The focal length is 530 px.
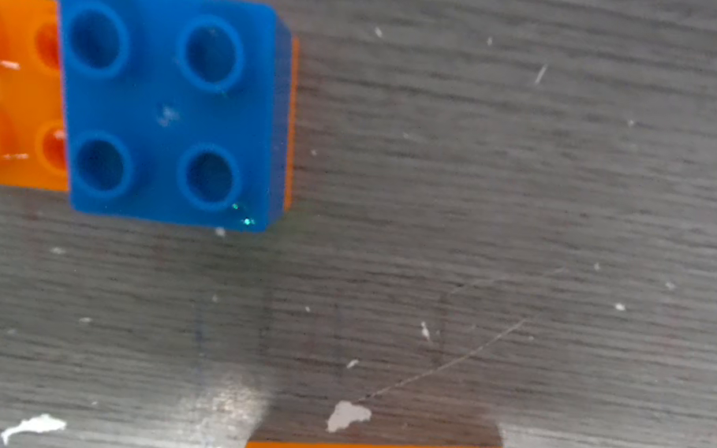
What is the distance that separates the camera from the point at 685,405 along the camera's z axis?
4.57 inches

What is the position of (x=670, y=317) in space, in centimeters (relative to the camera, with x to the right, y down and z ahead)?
(7.1, 2.0, 11.3)

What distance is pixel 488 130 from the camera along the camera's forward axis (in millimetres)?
111

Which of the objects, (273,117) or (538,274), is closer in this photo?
(273,117)

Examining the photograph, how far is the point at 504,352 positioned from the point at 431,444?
0.090 feet

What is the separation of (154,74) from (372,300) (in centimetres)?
5.9

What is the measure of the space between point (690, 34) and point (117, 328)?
0.438 feet

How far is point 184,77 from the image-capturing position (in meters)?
0.09

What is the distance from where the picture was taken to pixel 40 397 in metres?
0.13

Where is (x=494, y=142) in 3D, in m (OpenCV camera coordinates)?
(0.028, -0.015, 0.111)

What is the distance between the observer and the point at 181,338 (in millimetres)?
121

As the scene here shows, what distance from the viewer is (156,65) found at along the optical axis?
85 millimetres

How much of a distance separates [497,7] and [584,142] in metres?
0.03

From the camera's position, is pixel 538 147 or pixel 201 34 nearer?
pixel 201 34

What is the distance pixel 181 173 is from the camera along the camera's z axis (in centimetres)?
8.3

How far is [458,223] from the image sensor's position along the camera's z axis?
11.4 cm

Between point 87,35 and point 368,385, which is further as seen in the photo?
point 368,385

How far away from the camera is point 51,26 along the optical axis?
10.2cm

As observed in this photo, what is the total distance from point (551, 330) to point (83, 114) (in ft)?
0.32

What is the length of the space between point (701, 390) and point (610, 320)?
2.9 centimetres

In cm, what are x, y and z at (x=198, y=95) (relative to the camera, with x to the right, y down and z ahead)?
(-2.4, -1.7, 8.5)
